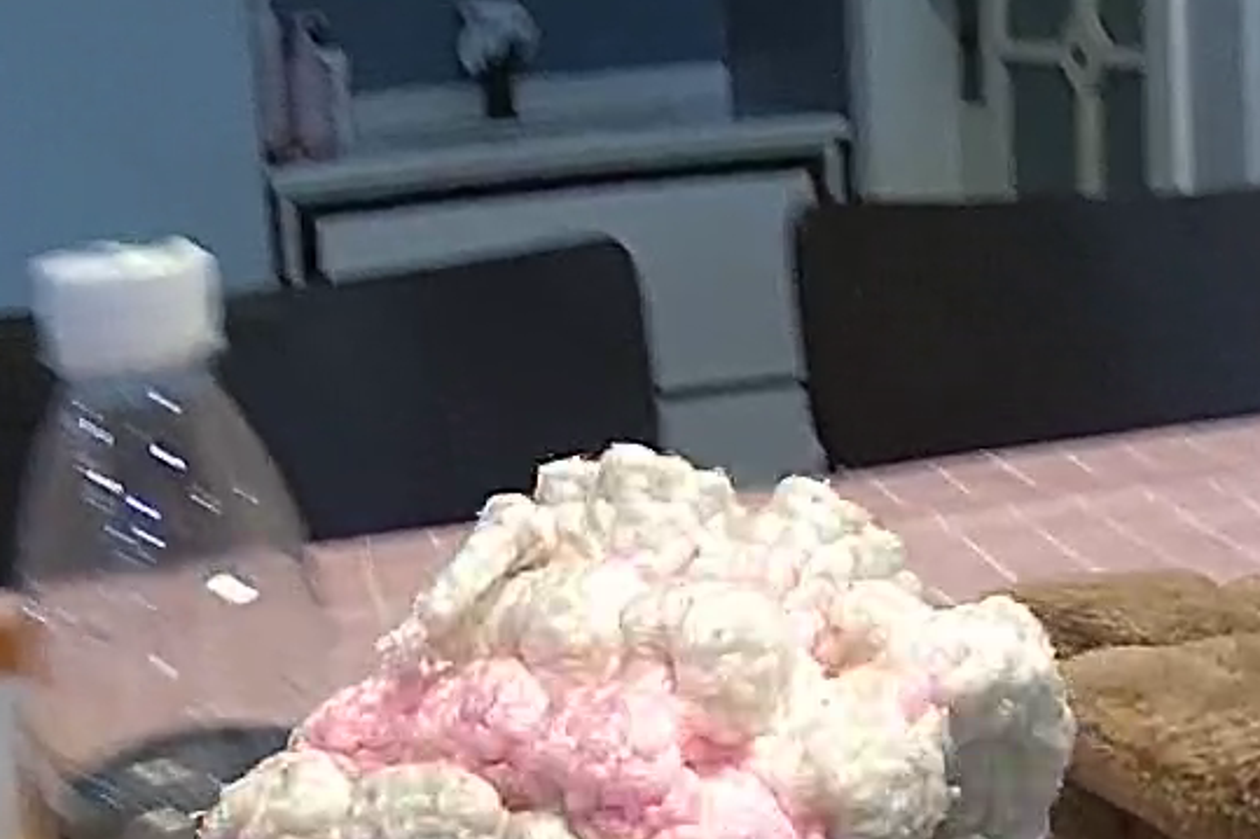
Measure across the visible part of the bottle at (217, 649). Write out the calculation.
True span ≈ 5.9 cm
Edges: (24, 660), (336, 643)
Span in pixels = √((336 − 24)² + (660 − 643)²) = 312 px
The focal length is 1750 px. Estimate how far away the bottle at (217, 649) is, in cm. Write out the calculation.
Distance from the camera = focal length × true span ÷ span in pixels = 1750 × 5.9 ÷ 312 = 33.1 cm
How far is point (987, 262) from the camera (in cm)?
99.8
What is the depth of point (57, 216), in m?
1.954
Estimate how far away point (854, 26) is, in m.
2.213
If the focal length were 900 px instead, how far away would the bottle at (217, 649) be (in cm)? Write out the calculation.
Distance from the camera = focal length × true span ÷ span in pixels = 900 × 5.9 ÷ 312 = 17.0 cm
